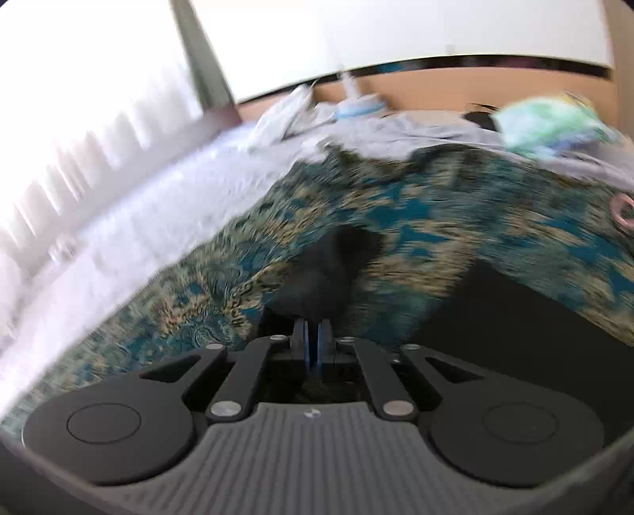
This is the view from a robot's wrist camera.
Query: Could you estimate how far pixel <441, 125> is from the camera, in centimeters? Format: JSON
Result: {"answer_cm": 53.8}
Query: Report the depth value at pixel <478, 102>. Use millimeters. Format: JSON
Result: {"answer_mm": 556}
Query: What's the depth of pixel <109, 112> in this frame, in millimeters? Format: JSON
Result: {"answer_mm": 1111}
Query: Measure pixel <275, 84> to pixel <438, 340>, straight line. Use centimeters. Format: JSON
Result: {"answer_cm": 114.7}
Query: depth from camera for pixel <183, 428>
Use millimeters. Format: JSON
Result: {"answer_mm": 47}
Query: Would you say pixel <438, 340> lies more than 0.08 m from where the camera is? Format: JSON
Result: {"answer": true}
